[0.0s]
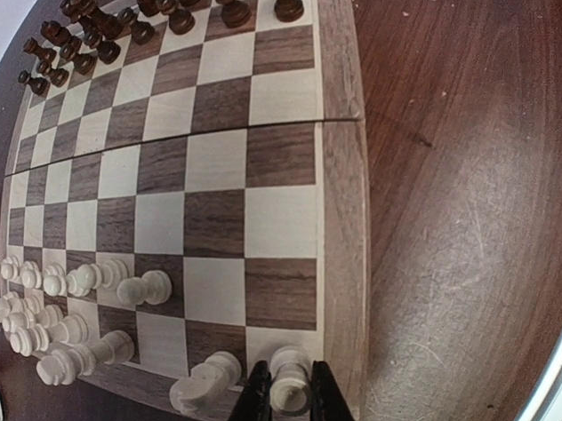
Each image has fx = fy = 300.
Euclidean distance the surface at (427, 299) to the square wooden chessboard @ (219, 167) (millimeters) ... 116
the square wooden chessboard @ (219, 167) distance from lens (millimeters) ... 133
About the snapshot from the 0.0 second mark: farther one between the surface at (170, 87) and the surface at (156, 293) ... surface at (170, 87)
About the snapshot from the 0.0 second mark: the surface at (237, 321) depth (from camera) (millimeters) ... 122
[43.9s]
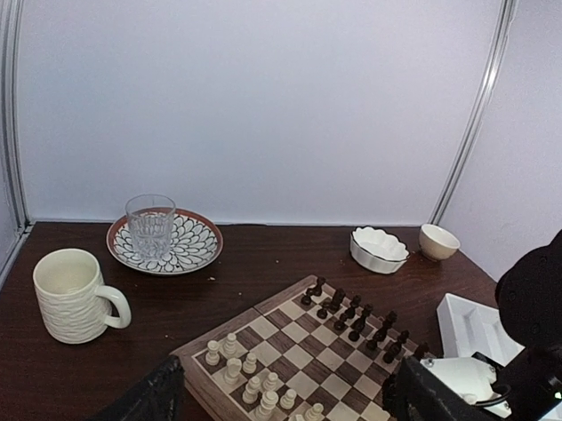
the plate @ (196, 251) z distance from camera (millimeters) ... 520
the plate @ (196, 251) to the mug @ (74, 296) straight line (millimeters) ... 260
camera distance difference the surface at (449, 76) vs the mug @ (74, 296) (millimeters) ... 431
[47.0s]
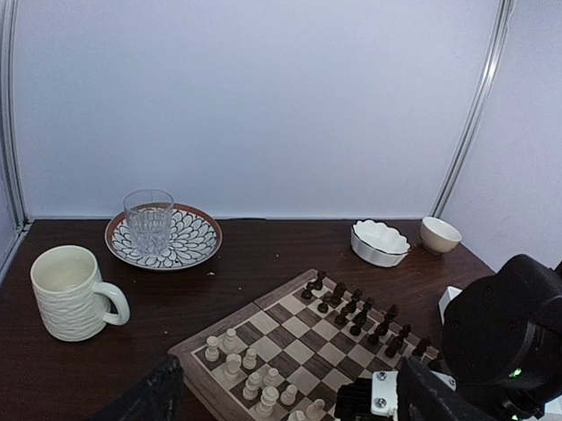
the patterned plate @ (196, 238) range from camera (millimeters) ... 538
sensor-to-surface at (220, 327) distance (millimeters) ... 355
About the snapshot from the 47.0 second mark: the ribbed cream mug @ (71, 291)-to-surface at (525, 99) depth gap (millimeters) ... 356
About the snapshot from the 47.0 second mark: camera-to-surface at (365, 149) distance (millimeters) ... 728
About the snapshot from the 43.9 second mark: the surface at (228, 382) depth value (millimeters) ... 291
